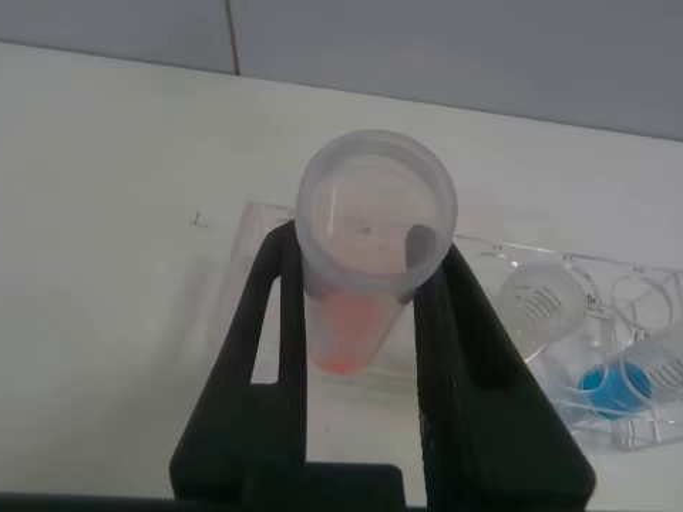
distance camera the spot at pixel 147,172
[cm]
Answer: About 35.3 centimetres
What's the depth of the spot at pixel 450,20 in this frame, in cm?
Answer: About 34.0 centimetres
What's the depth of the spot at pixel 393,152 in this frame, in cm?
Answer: About 10.5 centimetres
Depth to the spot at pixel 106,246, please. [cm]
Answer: About 31.8 centimetres
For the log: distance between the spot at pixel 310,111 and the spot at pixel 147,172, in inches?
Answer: About 5.7 inches
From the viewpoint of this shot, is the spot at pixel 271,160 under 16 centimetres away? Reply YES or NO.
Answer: NO
